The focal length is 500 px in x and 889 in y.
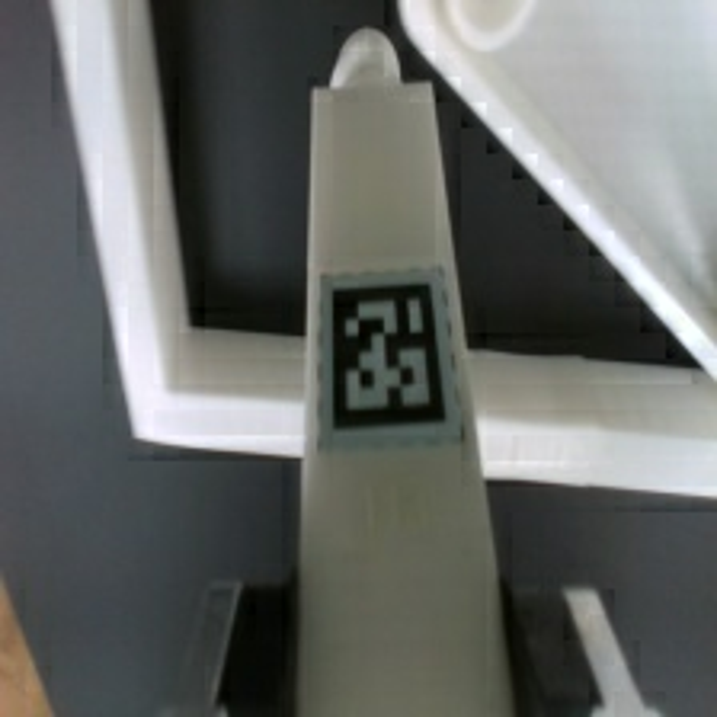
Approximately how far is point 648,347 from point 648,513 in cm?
7.1

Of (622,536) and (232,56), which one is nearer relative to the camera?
(232,56)

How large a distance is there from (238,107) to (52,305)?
0.126m

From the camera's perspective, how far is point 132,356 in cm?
23.5

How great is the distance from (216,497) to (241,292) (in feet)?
0.299

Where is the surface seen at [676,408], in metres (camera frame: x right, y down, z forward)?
(0.146, 0.015, 0.237)

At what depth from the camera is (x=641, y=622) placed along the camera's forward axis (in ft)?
1.053

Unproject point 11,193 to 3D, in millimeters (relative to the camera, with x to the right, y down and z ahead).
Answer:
(-169, -43, 243)

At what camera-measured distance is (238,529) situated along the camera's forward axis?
319 mm

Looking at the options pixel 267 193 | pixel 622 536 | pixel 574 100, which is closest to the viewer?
pixel 574 100

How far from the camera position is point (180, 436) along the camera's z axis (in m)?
0.249

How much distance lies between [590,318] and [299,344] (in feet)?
0.471

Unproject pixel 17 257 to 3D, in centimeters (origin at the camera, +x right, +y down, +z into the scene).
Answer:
(-17.5, -2.7, 25.6)

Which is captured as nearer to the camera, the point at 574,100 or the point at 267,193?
the point at 574,100

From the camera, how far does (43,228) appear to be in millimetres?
249

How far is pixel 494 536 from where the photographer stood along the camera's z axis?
30.3 cm

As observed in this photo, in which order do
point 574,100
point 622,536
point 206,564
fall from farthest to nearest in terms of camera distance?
1. point 206,564
2. point 622,536
3. point 574,100

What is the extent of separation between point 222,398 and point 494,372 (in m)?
0.133

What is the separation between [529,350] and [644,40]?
93mm

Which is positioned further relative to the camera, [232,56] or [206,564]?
[206,564]

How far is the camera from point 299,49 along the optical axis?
8.28 inches

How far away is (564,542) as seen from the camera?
30.1 centimetres

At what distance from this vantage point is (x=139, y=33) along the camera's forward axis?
0.202m
